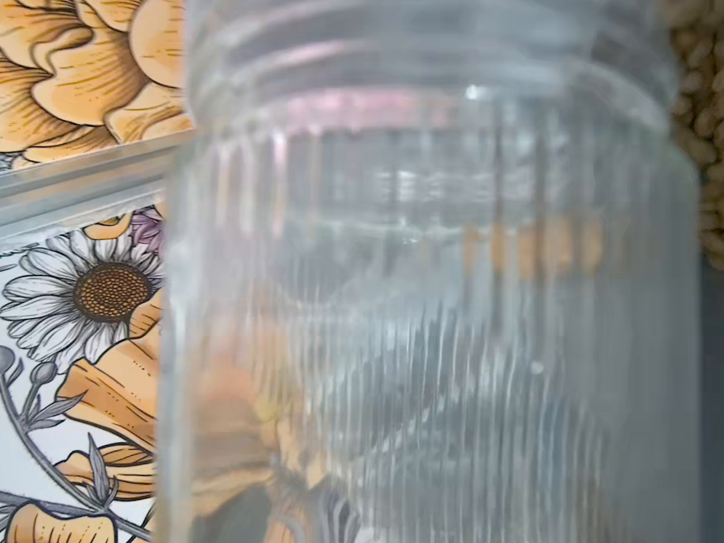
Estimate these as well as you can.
What's the depth to the spot at (89, 456)? 315 millimeters
What is the distance between the camera and the spot at (6, 514)? 291 millimeters
Which is farther away in this picture, the spot at (163, 83) or the spot at (695, 137)? the spot at (163, 83)
